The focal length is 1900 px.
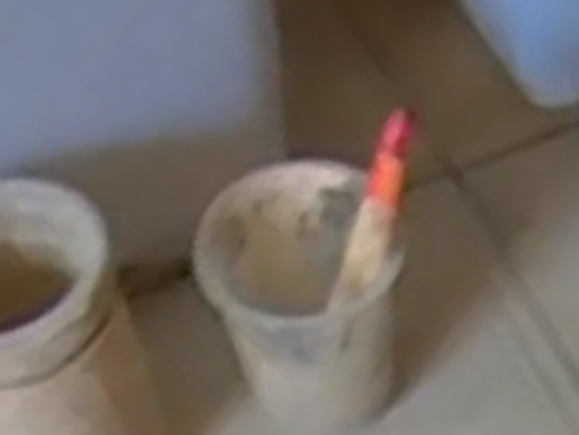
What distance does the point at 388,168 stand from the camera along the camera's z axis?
77.8cm

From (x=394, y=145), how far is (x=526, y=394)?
177mm

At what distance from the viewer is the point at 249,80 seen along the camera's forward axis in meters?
0.886

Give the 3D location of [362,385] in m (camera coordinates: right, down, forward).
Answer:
(0.033, 0.076, 0.861)

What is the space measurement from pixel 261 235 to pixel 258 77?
2.88 inches

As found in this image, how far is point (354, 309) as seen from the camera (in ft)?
2.738

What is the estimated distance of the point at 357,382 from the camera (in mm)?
860

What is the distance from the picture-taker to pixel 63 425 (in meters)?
0.805

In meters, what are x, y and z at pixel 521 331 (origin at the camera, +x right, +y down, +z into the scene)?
(0.113, 0.056, 0.925)

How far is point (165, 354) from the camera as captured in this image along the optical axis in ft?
2.948

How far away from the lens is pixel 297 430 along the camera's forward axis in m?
0.881

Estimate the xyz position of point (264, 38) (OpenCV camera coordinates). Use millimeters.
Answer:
(-11, -81, 871)

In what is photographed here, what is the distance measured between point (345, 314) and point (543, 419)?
0.120 metres

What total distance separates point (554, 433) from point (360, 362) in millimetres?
104

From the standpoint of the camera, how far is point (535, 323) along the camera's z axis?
3.070ft

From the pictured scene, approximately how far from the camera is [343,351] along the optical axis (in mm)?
846

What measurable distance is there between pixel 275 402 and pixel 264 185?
0.343 ft
